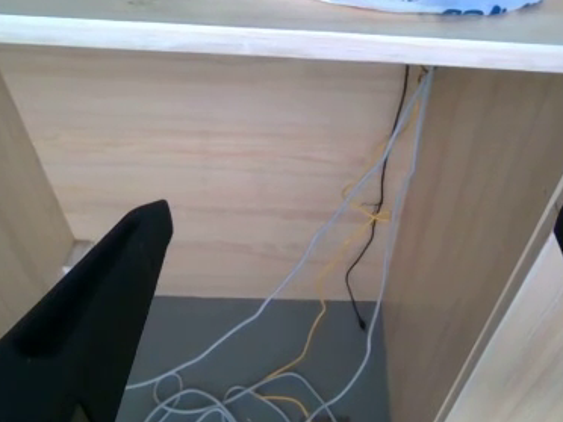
- camera proximity pixel x=0, y=256 vs pixel x=436, y=226: pixel x=436, y=226
- camera proximity pixel x=403, y=238 vs pixel x=418, y=68: pixel x=418, y=68
- camera proximity pixel x=533, y=324 vs pixel x=41, y=142: pixel x=533, y=324
- pixel x=2, y=182 observed depth: 93.3 centimetres
